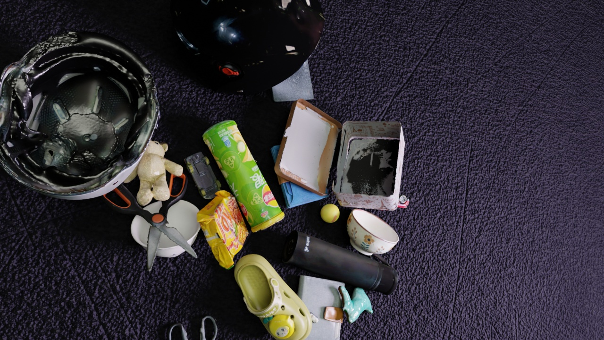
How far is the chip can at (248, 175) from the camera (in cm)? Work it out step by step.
Edges: (215, 124), (269, 227)
True span across the line of sight ≈ 22.6 cm
Span in pixels = √((269 - 215)² + (227 - 124)²) = 116 px
Focal length ≈ 430 px
Distance = focal length · true span / span in pixels = 430 · 22.6 / 116 = 83.8 cm
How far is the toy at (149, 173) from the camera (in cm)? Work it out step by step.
Edges: (167, 148), (136, 197)
True span across the line of sight ≈ 10.0 cm
Span in pixels = √((167 - 136)² + (197 - 148)²) = 58 px
Distance = focal length · true span / span in pixels = 430 · 10.0 / 58 = 74.1 cm
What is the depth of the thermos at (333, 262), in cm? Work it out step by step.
Edges: (284, 245), (396, 286)
True span across the line of sight ≈ 24.8 cm
Span in pixels = √((396 - 284)² + (286 - 245)²) = 119 px
Distance = focal length · true span / span in pixels = 430 · 24.8 / 119 = 89.6 cm
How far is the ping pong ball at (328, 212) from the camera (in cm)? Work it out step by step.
Edges: (320, 213), (339, 213)
True span across the line of sight ≈ 4.2 cm
Span in pixels = 339 - 320 = 19 px
Distance = focal length · true span / span in pixels = 430 · 4.2 / 19 = 95.1 cm
